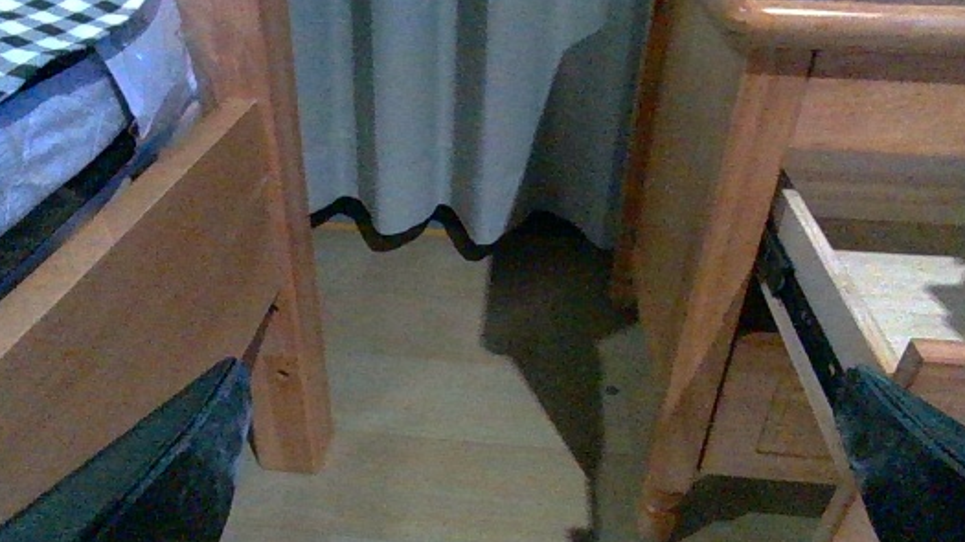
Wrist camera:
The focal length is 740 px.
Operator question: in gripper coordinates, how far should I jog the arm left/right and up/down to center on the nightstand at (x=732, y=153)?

14.5 centimetres right / 10.5 centimetres down.

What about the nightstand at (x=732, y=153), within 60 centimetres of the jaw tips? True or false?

True.

